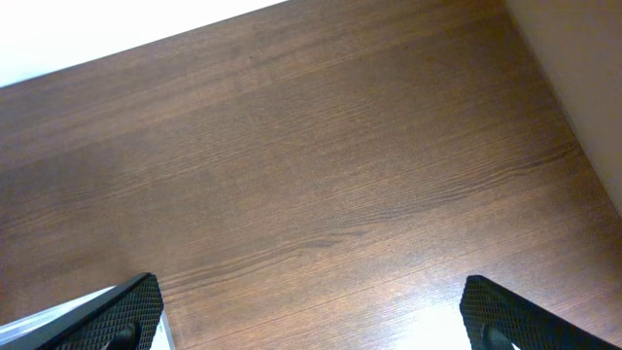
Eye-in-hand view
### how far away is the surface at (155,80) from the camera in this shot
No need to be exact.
roughly 527 mm

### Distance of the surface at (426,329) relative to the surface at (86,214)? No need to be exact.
roughly 531 mm

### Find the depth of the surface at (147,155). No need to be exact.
roughly 498 mm

